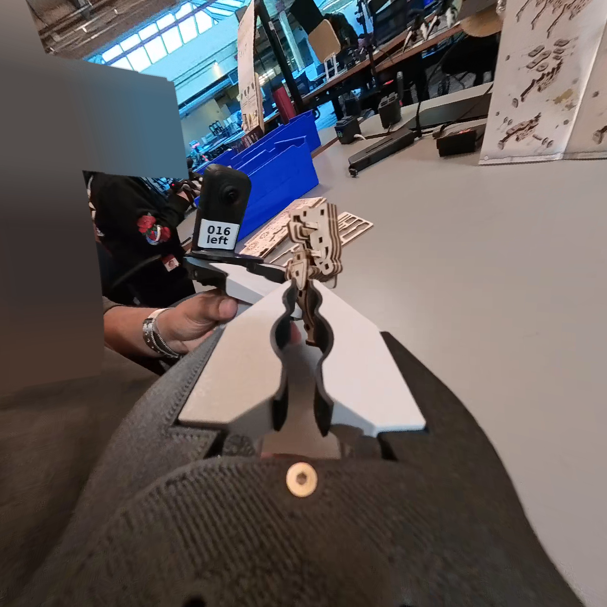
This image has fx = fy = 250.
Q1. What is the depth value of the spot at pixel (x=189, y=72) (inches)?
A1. 194.4 in

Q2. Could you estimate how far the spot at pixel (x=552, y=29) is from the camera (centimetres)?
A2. 24.8 cm

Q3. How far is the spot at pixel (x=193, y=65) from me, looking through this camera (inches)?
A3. 193.0 in

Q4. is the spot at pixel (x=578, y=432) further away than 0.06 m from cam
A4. yes

